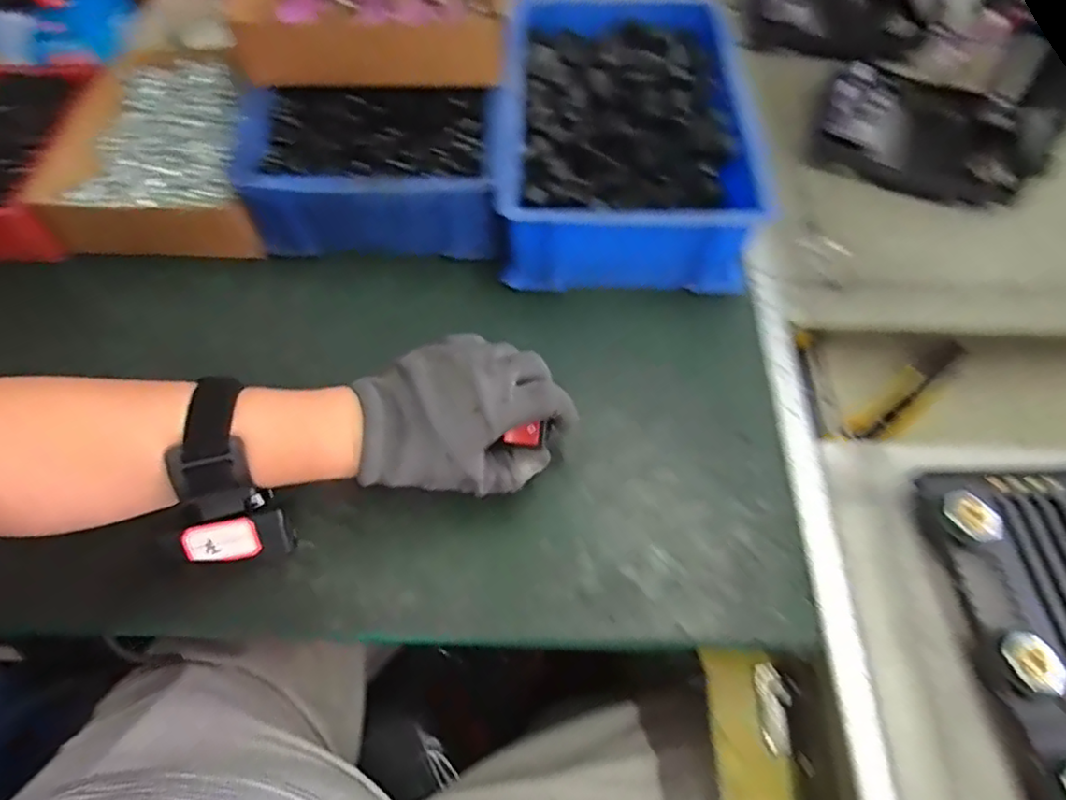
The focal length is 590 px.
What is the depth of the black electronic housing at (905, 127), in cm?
57.5
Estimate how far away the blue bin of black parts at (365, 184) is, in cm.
49.1
